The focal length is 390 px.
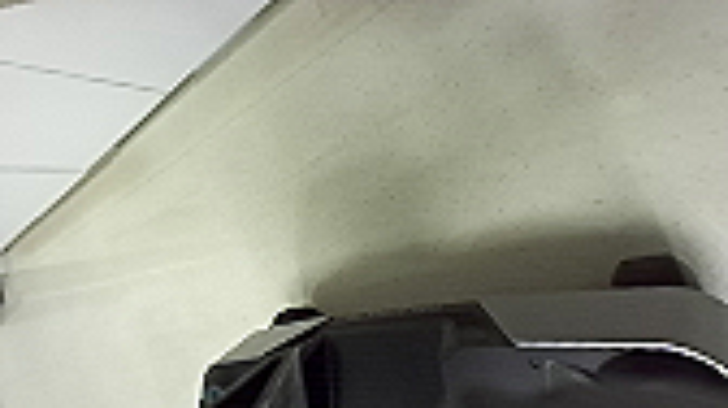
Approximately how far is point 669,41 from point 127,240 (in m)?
1.403

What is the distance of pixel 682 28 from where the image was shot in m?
0.496

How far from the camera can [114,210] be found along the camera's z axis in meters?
1.273

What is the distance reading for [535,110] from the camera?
1.940ft

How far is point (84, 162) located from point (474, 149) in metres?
1.046

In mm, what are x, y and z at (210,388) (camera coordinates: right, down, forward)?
(-225, 271, 575)

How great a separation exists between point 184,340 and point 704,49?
1.253 m

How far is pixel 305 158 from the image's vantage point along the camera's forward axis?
82.5cm

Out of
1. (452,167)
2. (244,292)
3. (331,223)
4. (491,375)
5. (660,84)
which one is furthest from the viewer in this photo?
(244,292)

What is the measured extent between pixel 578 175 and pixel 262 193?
0.637 metres

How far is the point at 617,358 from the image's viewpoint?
309mm

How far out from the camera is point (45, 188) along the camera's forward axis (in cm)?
113.4

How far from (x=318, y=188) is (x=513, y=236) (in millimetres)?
392

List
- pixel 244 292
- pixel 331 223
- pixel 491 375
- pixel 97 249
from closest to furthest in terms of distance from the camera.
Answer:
pixel 491 375
pixel 331 223
pixel 244 292
pixel 97 249

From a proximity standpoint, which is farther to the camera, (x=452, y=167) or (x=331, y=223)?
(x=331, y=223)

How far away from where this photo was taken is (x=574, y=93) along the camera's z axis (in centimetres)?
56.3

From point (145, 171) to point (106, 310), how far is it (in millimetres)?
561

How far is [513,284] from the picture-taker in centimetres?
61.3

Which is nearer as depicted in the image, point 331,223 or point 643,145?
point 643,145

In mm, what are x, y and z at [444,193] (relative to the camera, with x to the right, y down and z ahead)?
(138, -19, 670)

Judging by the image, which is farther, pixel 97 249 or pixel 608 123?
pixel 97 249

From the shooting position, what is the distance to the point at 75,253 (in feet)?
4.717

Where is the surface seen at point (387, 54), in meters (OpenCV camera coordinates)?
(0.045, -0.274, 0.715)
